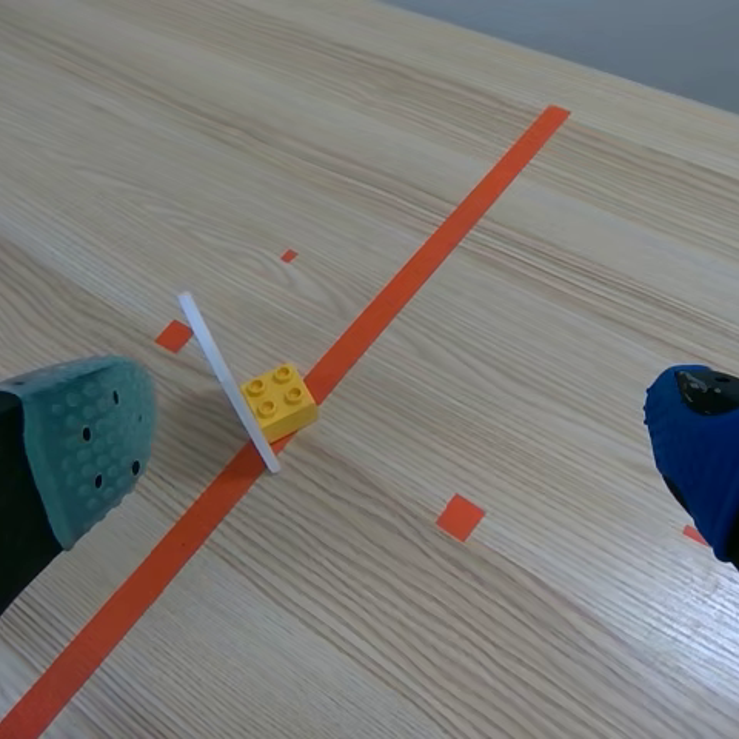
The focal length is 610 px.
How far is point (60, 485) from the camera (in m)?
0.09
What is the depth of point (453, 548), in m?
0.30
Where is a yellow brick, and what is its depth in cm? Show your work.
Location: (280, 401)
Endpoints: (266, 375), (296, 430)
Apparent span = sqrt((296 - 266)**2 + (430 - 375)**2) = 63 px
Physical span ~ 3.5 cm
Distance from the camera = focal length * physical span / apparent span = 610 * 3.5 / 63 = 33.9 cm
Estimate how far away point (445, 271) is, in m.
0.40
